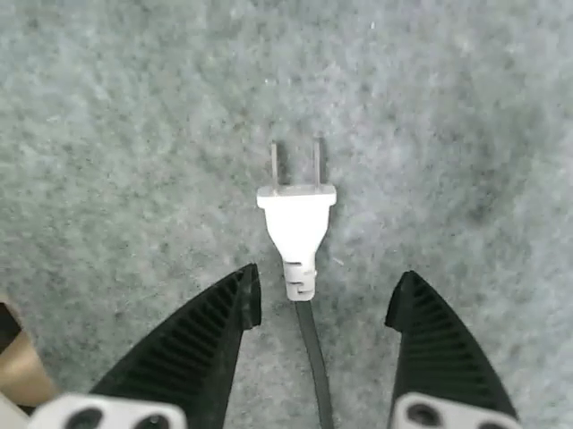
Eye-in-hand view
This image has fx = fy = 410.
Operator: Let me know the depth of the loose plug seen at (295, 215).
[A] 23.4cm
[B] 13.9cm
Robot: B
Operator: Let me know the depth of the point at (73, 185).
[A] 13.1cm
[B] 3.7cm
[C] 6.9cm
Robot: A
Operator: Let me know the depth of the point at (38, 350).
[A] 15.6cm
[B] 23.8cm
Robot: A
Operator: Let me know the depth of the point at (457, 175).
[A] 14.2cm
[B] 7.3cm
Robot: A
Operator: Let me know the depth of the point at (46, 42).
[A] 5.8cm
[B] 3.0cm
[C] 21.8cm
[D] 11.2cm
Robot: D
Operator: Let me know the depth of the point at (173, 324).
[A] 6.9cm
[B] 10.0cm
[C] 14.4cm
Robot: B
